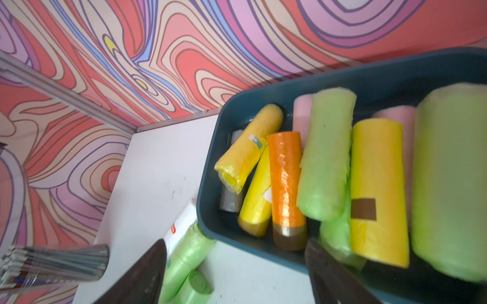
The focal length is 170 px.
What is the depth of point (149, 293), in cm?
7.9
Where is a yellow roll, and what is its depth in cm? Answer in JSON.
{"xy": [379, 239], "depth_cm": 15.5}
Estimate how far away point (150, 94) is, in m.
0.494
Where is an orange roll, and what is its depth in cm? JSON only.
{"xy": [290, 233], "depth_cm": 22.7}
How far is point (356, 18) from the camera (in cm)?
25.6
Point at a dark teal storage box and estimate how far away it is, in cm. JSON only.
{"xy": [391, 82], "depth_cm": 23.4}
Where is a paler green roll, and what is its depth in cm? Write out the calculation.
Position in the image: (325, 162)
Endpoints: (320, 220), (332, 88)
Size in the image = √((332 − 320)² + (220 − 88)²) = 133 px
True size ≈ 14.7 cm
Distance from the camera = focal length × true size / size in the image = 170 × 14.7 / 133 = 18.8 cm
